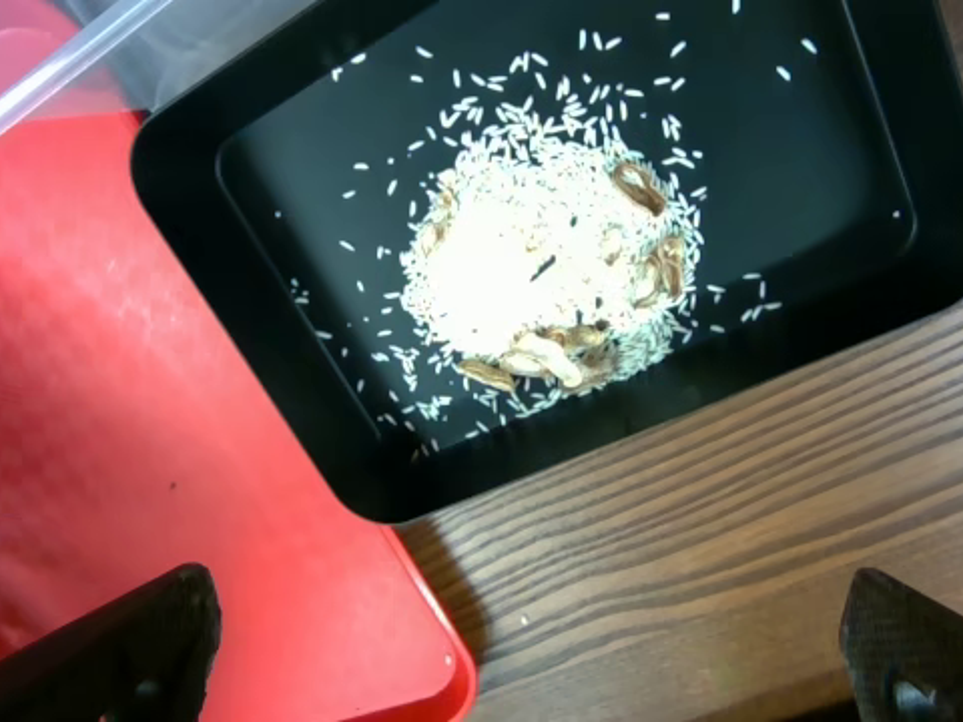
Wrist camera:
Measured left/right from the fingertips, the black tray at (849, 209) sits 0.123 m right.
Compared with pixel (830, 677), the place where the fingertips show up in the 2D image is higher.
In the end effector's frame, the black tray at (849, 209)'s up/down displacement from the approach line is 0.020 m up.
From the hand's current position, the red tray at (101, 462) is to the left.
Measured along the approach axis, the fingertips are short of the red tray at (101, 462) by 0.212 m.
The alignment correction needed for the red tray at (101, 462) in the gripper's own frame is 0.226 m left and 0.119 m down.
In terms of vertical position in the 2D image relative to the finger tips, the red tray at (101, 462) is further up.
